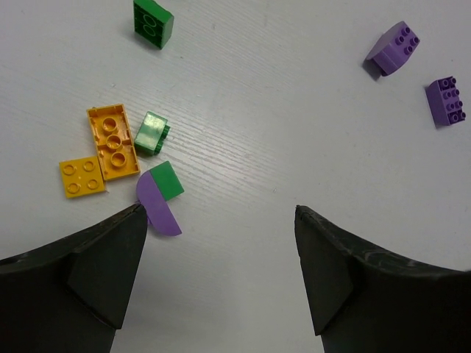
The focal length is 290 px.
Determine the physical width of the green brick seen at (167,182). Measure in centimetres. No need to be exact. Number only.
2

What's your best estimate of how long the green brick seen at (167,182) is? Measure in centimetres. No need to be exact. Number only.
3

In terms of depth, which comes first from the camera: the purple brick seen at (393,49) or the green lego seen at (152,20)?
green lego

